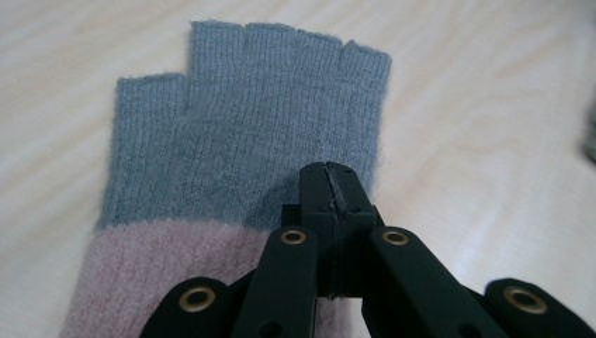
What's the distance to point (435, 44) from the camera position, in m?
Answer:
0.166
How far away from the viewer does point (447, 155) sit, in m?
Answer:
0.136
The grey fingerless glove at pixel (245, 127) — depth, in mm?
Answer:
111
